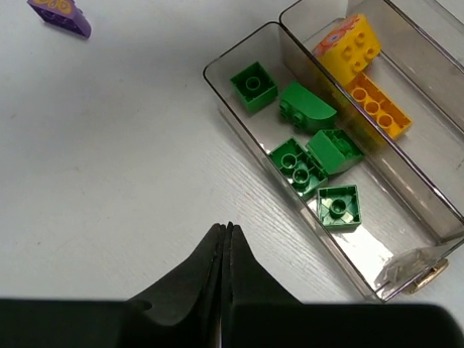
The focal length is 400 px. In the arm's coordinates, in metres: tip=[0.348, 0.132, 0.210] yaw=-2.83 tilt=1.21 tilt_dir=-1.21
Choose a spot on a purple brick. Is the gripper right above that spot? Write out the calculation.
Purple brick: pixel (58, 10)
Going straight down, the gripper lands at: (266, 281)
Error right in the image ~ -0.208 m
Error up in the image ~ 0.270 m
Image right, in the arm's axes = (cos(yaw), sin(yaw)) = (cos(-2.83), sin(-2.83)) = (-0.952, -0.307)
Image up, in the arm's axes = (-sin(yaw), cos(yaw)) = (0.307, -0.952)
Move = error right * image right + error up * image up = -0.208 * (-0.952, -0.307) + 0.270 * (0.307, -0.952) = (0.281, -0.193) m
Target = tip + move = (0.348, 0.132) + (0.281, -0.193) = (0.629, -0.061) m
Distance to move = sqrt(0.281**2 + (-0.193)**2) = 0.341 m
Lined up (within 0.02 m)? 0.341 >= 0.02, so no
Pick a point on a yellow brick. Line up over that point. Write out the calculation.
Yellow brick: pixel (347, 50)
Going straight down, the gripper lands at: (266, 281)
Error right in the image ~ 0.073 m
Error up in the image ~ 0.179 m
Image right, in the arm's axes = (cos(yaw), sin(yaw)) = (cos(-2.83), sin(-2.83)) = (-0.952, -0.307)
Image up, in the arm's axes = (-sin(yaw), cos(yaw)) = (0.307, -0.952)
Move = error right * image right + error up * image up = 0.073 * (-0.952, -0.307) + 0.179 * (0.307, -0.952) = (-0.015, -0.193) m
Target = tip + move = (0.348, 0.132) + (-0.015, -0.193) = (0.333, -0.061) m
Distance to move = sqrt((-0.015)**2 + (-0.193)**2) = 0.194 m
Already lined up (within 0.02 m)? 0.194 >= 0.02, so no
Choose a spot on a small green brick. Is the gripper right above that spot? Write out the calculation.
Small green brick: pixel (255, 88)
Going straight down, the gripper lands at: (266, 281)
Error right in the image ~ -0.005 m
Error up in the image ~ 0.168 m
Image right, in the arm's axes = (cos(yaw), sin(yaw)) = (cos(-2.83), sin(-2.83)) = (-0.952, -0.307)
Image up, in the arm's axes = (-sin(yaw), cos(yaw)) = (0.307, -0.952)
Move = error right * image right + error up * image up = -0.005 * (-0.952, -0.307) + 0.168 * (0.307, -0.952) = (0.056, -0.158) m
Target = tip + move = (0.348, 0.132) + (0.056, -0.158) = (0.404, -0.026) m
Distance to move = sqrt(0.056**2 + (-0.158)**2) = 0.168 m
Lined up (within 0.02 m)? 0.168 >= 0.02, so no
